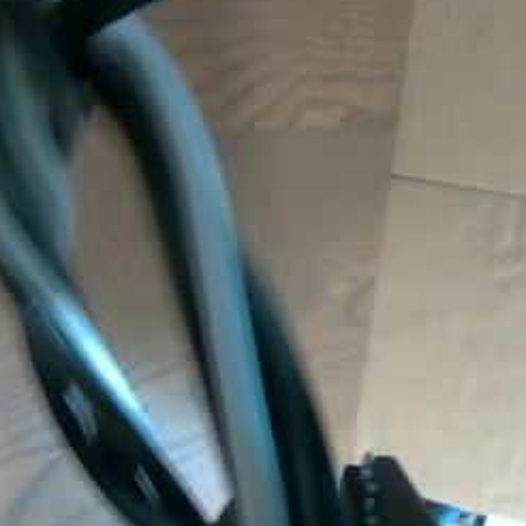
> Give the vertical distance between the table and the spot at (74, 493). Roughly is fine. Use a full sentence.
Measured up from the table, the spot at (74, 493) is at 0 cm.
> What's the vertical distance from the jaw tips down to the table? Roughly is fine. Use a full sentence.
The fingertips are 23 cm off the table.
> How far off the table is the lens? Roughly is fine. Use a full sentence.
The lens's height over the table is 26 cm.
